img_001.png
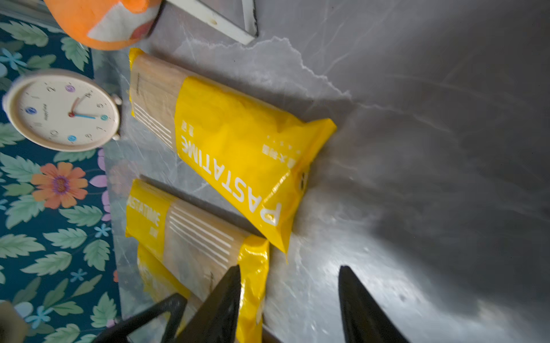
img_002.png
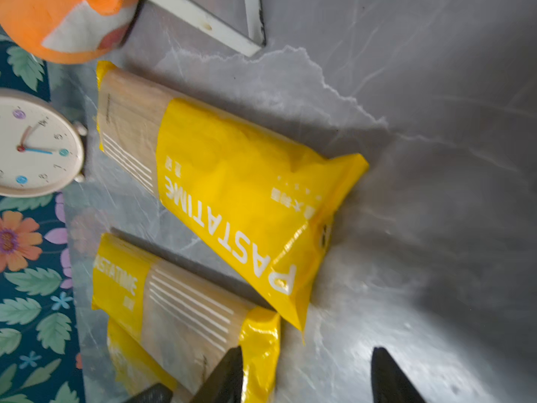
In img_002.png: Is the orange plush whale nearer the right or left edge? left
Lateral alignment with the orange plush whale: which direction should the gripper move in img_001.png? left
